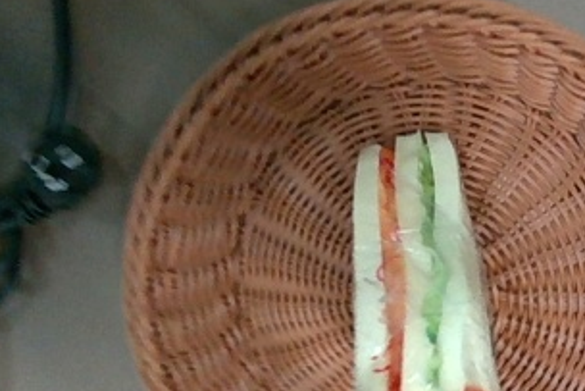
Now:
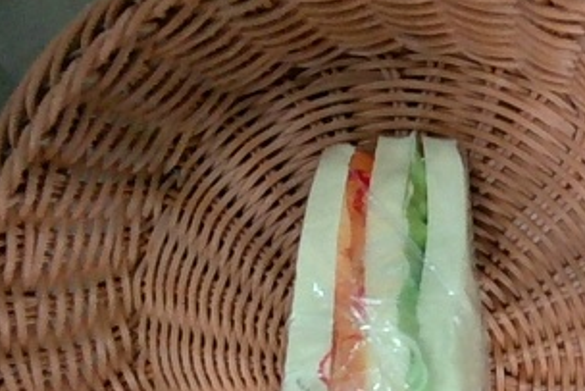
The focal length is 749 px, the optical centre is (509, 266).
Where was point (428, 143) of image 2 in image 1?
[429, 137]
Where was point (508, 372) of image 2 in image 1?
[500, 288]
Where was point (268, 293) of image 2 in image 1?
[330, 257]
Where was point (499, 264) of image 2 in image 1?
[485, 214]
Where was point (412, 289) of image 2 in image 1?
[429, 223]
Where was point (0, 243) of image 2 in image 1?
[154, 236]
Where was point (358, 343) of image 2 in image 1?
[399, 256]
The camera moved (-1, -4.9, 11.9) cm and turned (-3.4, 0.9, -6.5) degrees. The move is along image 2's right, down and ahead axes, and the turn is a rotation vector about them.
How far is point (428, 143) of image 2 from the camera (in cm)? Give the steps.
Same point in image 1: (429, 137)
Lens distortion: small
With the camera's turn undone = (429, 137) rotated by (3.4, -0.9, 6.5) degrees = (434, 81)
Shift in y = 81 - 143 = -62 px
Pixels from centre = 81 - 266 = -185 px
Depth = (focal length × move down - pixels from centre × move ahead) / shift = (749 × (-4.9) - (-185) × 11.9) / (-62) = (-3670.1 - (-2201.5)) / (-62) = -1468.6 / (-62) = 23.7 cm
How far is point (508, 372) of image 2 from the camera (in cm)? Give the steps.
Same point in image 1: (500, 288)
Lens distortion: small
With the camera's turn undone = (500, 288) rotated by (3.4, -0.9, 6.5) degrees = (488, 242)
Shift in y = 242 - 372 = -130 px
Pixels from centre = 242 - 266 = -24 px
Depth = (focal length × move down - pixels from centre × move ahead) / shift = (749 × (-4.9) - (-24) × 11.9) / (-130) = (-3670.1 - (-285.6)) / (-130) = -3384.5 / (-130) = 26.0 cm
